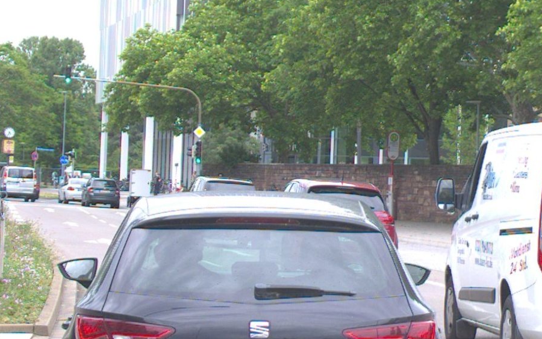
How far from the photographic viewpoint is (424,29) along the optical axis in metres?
67.3

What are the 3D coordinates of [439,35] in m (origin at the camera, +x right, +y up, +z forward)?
(5.43, 4.31, 66.34)

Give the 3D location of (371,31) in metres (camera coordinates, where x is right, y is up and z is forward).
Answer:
(3.63, 4.94, 73.97)

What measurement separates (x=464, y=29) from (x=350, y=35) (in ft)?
30.8

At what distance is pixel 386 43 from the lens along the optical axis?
69.2 metres

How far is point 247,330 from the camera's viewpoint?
8025mm

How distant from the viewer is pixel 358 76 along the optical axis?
7434 centimetres

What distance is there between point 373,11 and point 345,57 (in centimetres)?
593

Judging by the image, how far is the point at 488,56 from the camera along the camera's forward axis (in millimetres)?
76316

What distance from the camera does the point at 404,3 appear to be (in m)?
69.4

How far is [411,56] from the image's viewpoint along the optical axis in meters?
68.2

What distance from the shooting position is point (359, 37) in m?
69.9

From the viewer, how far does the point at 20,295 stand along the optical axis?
21999mm

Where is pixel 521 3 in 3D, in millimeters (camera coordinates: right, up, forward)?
(8564, 5641, 70272)
